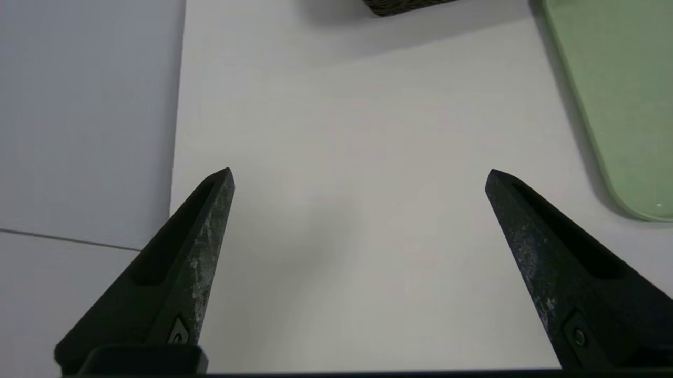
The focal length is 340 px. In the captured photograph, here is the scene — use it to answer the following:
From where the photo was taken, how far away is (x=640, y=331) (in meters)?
0.06

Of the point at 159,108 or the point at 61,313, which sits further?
the point at 159,108

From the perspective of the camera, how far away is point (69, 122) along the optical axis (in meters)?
0.30

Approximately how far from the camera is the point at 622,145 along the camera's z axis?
0.28 meters

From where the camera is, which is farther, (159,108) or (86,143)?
(159,108)

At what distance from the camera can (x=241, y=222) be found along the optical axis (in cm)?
35.8

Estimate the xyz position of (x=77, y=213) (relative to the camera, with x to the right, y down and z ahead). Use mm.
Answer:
(-226, 19, 294)

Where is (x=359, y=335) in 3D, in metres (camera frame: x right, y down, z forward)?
(0.021, 0.126, 0.295)

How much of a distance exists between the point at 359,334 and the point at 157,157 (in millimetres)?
302

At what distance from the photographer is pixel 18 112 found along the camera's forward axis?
0.876ft

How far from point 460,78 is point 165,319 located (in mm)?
349

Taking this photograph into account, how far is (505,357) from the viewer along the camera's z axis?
0.26 metres

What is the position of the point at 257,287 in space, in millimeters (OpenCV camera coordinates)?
(-76, 95, 332)

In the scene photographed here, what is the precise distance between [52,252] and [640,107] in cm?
50.7

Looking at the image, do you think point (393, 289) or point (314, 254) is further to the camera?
point (314, 254)

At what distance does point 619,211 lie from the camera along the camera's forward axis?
0.27 metres

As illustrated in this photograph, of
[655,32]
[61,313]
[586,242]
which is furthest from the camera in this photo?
[655,32]

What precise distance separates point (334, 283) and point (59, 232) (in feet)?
0.77

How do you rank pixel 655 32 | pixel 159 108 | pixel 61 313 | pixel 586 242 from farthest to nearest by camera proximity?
pixel 159 108
pixel 655 32
pixel 61 313
pixel 586 242

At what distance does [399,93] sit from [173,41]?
1.037 feet

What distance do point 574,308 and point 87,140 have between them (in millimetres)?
378

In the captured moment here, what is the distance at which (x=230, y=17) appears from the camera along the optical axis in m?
0.46

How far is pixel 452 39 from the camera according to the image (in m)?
0.36
